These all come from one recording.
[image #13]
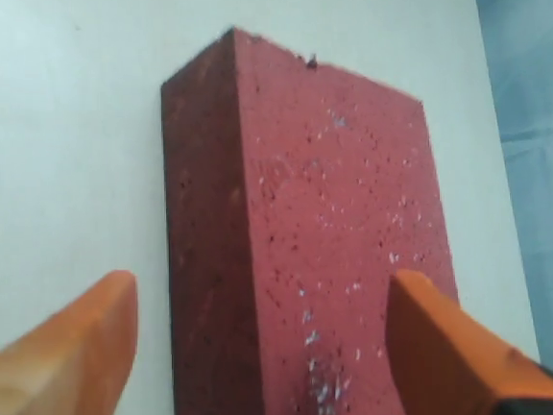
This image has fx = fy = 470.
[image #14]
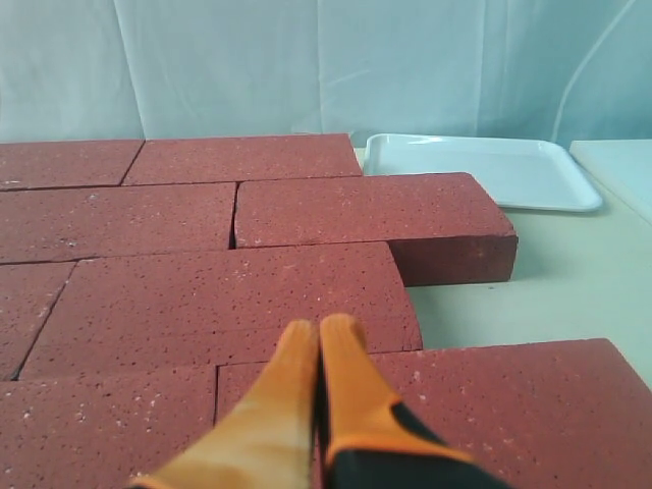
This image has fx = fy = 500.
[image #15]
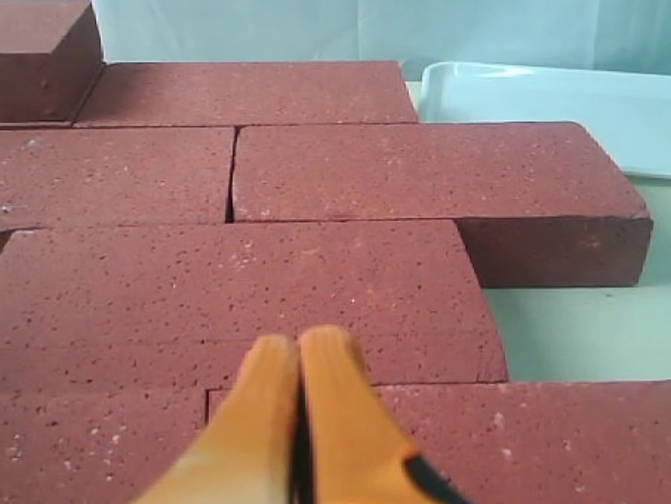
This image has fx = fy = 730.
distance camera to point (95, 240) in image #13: 161 mm
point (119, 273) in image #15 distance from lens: 356 mm
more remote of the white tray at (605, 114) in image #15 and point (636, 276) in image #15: the white tray at (605, 114) in image #15
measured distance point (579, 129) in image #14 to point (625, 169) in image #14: 144 mm
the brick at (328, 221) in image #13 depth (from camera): 162 mm
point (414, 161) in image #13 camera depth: 207 mm
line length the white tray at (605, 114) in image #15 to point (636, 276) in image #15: 241 mm
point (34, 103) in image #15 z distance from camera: 468 mm
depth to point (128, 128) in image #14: 675 mm
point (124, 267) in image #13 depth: 166 mm
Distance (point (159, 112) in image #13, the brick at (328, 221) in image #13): 82 mm
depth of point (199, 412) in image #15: 282 mm
